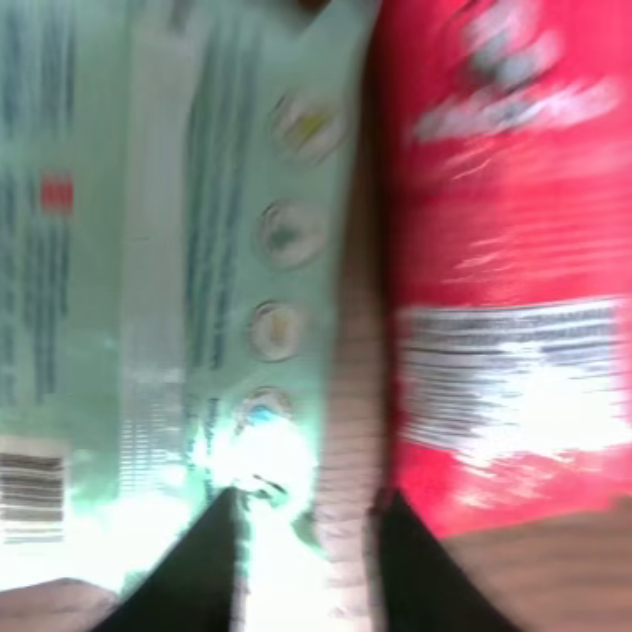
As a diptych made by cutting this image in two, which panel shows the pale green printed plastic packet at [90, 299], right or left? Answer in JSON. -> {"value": "left"}
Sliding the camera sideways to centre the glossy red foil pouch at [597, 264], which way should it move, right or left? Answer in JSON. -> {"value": "right"}
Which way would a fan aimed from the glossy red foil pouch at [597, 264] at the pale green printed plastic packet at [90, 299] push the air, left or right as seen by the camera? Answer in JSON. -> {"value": "left"}
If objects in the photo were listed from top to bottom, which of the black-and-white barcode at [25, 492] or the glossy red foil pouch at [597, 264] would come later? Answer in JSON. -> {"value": "the black-and-white barcode"}
